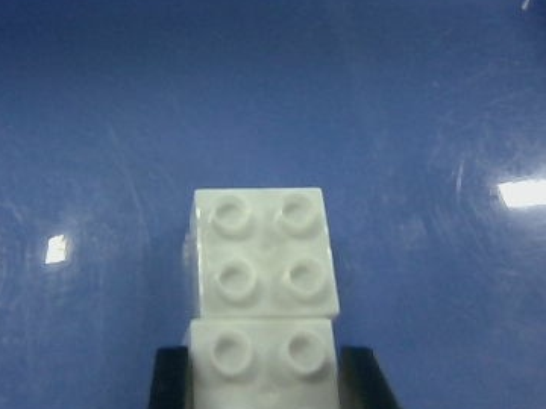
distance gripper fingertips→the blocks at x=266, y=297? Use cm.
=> 2.3 cm
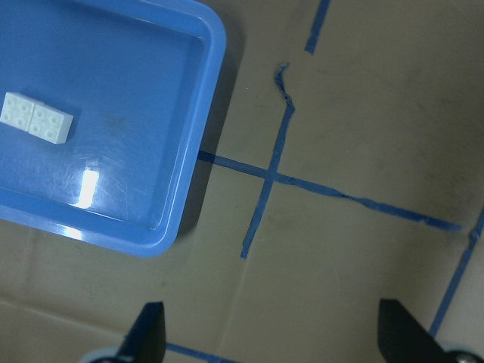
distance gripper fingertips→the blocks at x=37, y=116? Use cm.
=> 33.4 cm
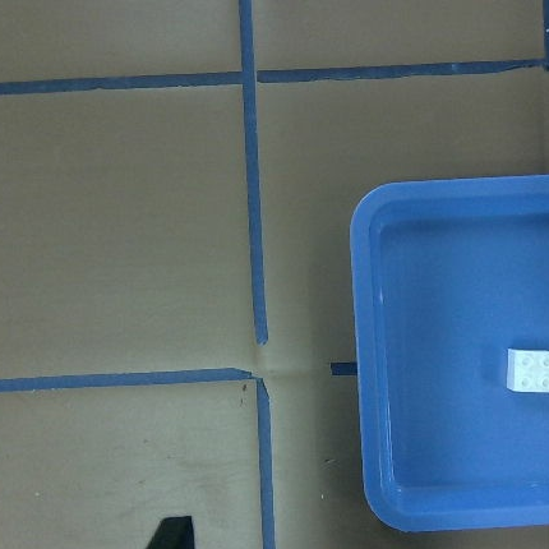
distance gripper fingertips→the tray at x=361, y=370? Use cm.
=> 28.8 cm
